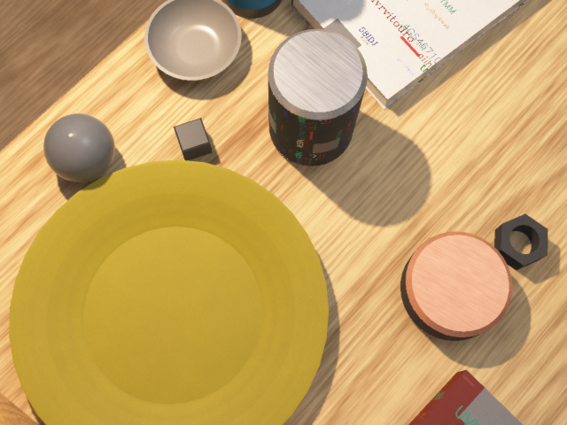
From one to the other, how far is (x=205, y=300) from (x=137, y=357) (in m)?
0.069

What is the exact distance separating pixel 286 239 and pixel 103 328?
0.538 feet

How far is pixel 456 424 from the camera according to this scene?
1.820 feet

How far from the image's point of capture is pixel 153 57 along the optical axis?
642mm

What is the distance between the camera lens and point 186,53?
26.21 inches

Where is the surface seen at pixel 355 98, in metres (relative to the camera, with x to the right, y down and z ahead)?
(0.053, -0.083, 0.543)

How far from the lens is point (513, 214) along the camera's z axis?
0.633 metres

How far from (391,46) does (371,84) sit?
38 millimetres

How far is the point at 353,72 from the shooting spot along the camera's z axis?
546 mm

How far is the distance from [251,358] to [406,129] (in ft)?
0.788

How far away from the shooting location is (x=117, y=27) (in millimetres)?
1533

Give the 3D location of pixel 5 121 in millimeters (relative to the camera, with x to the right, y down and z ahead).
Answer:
(-548, -179, 1473)

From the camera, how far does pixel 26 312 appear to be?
1.924 ft

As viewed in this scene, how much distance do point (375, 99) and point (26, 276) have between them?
0.331 meters

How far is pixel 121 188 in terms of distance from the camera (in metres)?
0.616

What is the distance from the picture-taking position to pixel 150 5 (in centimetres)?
154.8

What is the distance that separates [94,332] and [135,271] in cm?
5.8

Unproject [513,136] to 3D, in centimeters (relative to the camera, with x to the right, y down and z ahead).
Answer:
(20.4, -6.7, 65.3)
